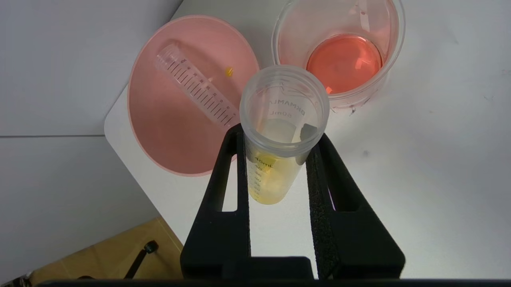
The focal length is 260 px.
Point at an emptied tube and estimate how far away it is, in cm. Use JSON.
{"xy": [197, 89], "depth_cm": 26.3}
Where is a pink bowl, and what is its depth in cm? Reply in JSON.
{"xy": [159, 131], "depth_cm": 28.5}
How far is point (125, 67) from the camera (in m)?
0.34
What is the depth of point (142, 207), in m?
0.77
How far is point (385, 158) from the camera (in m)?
0.25
